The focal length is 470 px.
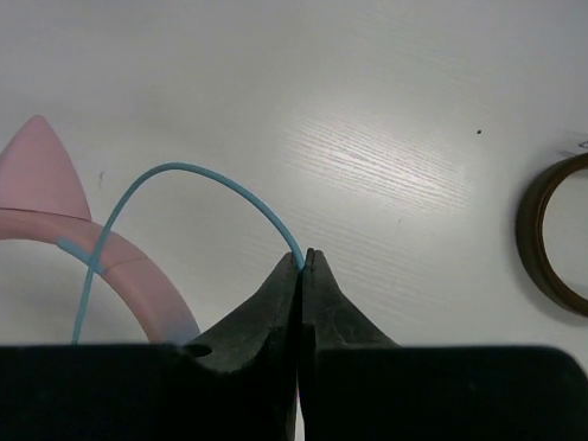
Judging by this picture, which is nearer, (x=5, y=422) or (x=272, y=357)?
(x=5, y=422)

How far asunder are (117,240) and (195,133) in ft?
0.72

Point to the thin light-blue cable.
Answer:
(235, 187)

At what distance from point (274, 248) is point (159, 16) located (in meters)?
0.22

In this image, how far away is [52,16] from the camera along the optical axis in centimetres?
38.8

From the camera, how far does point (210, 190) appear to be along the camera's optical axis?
0.39 meters

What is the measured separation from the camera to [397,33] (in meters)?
0.41

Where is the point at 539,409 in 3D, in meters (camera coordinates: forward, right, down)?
(0.030, 0.016, 0.012)

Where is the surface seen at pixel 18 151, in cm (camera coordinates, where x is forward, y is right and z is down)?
(19.6, -11.3, -2.9)

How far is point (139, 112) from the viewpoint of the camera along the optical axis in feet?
1.27

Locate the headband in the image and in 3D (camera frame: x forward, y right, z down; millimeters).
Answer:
(117, 257), at (180, -66, 14)

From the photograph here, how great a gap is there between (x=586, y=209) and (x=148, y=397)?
0.47m

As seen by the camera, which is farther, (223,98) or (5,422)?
(223,98)

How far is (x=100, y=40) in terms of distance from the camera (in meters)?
0.39

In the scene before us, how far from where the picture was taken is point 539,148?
1.361 feet

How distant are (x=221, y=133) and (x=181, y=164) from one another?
0.04 m

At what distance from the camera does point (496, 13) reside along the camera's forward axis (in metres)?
0.42

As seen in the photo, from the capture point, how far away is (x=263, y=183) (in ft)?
1.29

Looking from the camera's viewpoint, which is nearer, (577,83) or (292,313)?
(292,313)
